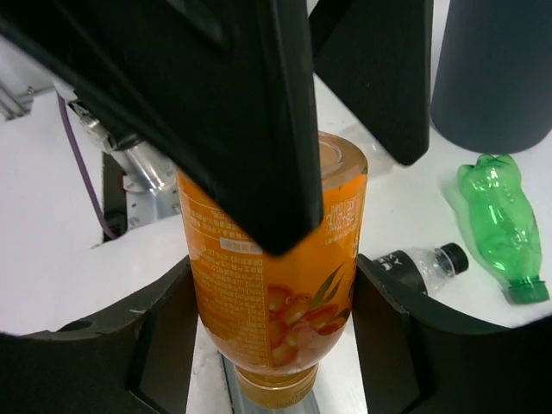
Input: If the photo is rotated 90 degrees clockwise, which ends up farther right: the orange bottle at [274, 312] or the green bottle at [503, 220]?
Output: the green bottle
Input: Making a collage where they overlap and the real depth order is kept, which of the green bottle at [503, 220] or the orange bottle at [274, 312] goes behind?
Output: the green bottle
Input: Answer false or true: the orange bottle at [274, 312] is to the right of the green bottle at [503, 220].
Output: false
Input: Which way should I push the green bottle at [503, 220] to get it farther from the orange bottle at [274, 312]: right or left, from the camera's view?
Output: right
